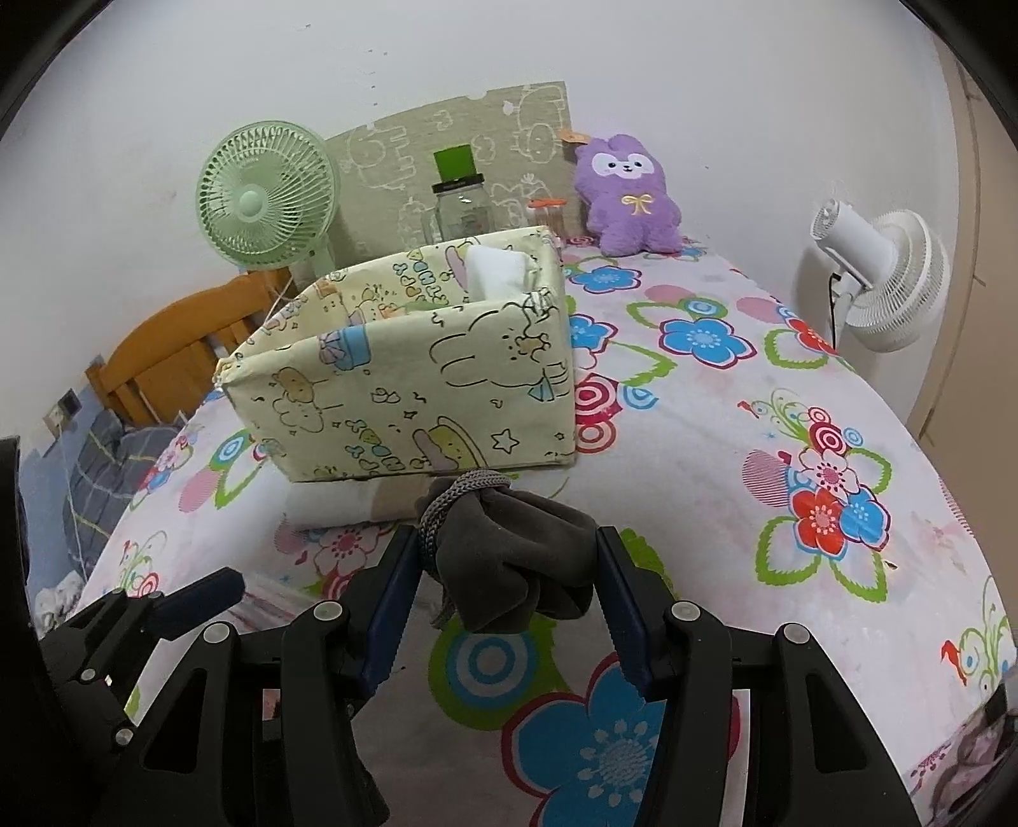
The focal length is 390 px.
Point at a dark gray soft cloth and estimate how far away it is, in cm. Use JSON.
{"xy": [514, 555], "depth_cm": 9.2}
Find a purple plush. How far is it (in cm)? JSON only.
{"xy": [634, 216], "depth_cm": 44.1}
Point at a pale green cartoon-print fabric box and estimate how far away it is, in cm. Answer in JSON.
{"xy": [380, 371], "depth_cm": 17.4}
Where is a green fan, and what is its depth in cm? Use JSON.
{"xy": [270, 179], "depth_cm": 33.6}
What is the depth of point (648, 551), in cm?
16.1
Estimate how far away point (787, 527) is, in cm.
14.9
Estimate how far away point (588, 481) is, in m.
0.200
